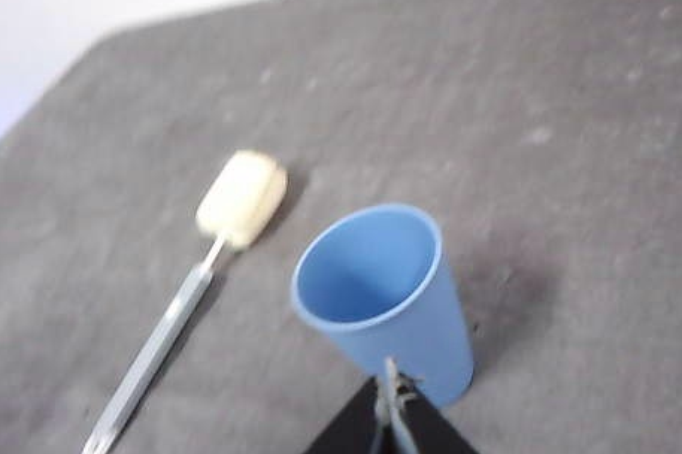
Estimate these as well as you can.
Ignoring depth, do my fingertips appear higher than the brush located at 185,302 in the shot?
No
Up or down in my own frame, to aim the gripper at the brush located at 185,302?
Down
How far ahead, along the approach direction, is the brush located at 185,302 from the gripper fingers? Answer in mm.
About 362 millimeters
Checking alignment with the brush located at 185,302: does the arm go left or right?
Left
